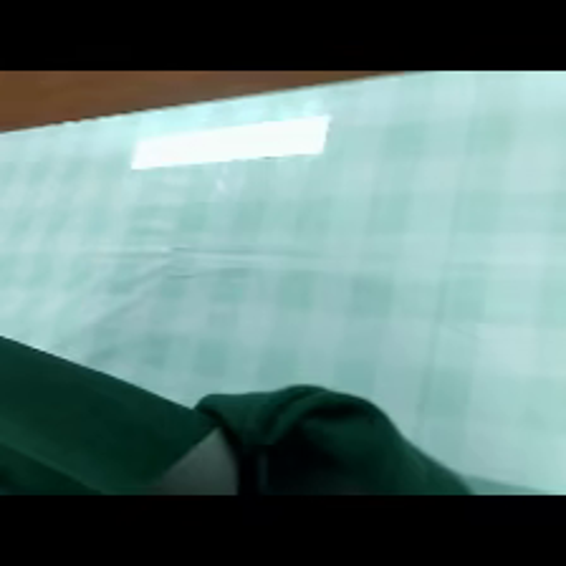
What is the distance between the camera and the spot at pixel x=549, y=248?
Depth: 46.1 centimeters.

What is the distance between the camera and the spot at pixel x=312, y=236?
Depth: 57.6 centimeters.

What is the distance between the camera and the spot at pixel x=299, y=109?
Depth: 63.7 centimeters.

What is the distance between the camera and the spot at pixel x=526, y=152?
Depth: 49.7 centimeters.

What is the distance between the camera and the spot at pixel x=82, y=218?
Depth: 76.5 centimeters.

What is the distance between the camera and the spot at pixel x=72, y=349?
Depth: 69.9 centimeters.

